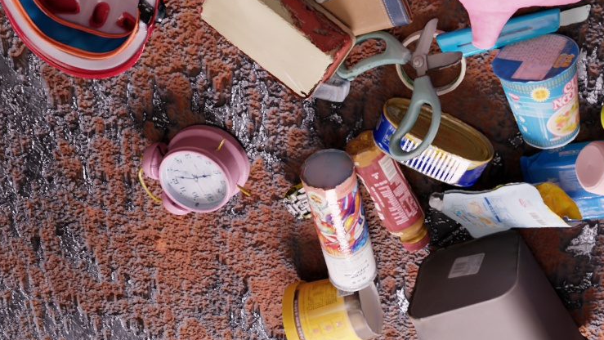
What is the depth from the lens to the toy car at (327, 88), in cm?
94.2
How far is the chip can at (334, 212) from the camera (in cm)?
99.2
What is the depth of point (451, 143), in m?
0.909
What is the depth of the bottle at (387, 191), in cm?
99.1
